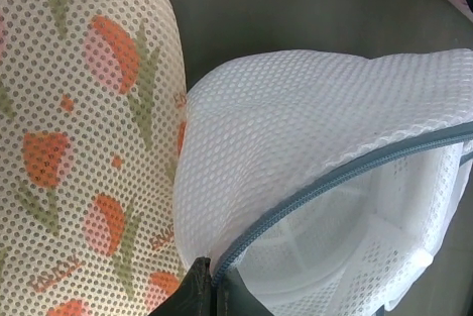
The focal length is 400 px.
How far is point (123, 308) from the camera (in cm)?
18.9
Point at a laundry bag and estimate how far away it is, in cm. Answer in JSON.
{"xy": [324, 168], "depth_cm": 12.4}
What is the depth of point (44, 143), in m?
0.158
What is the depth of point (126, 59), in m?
0.164
